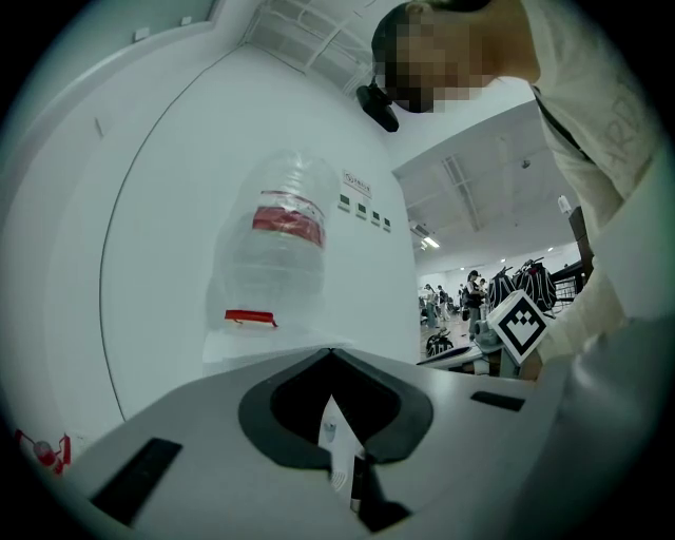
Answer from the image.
the spot at pixel (224, 250) distance to camera (millimetres): 316
the bottle seen at (276, 253) distance to camera (millimetres): 305
the spot at pixel (296, 282) distance to camera (millimetres): 329
the spot at pixel (392, 182) distance to camera (millimetres): 1365
the spot at pixel (323, 138) distance to camera (millimetres): 851
the spot at pixel (225, 195) distance to camera (millimetres): 448
